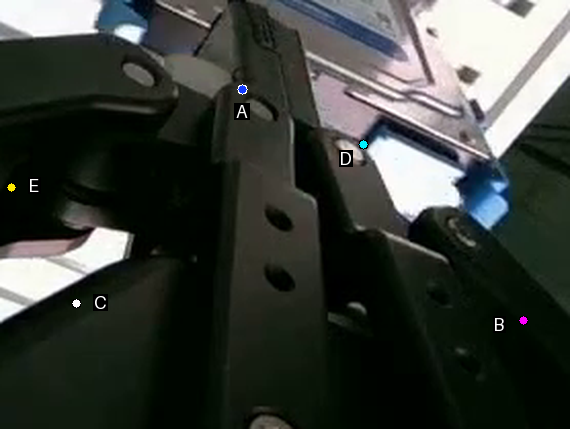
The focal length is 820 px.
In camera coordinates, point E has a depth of 11 cm.
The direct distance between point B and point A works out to 5 cm.
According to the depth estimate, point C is 8 cm from the camera.
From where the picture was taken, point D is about 22 cm away.
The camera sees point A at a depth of 13 cm.
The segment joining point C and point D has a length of 14 cm.
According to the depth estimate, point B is 11 cm from the camera.
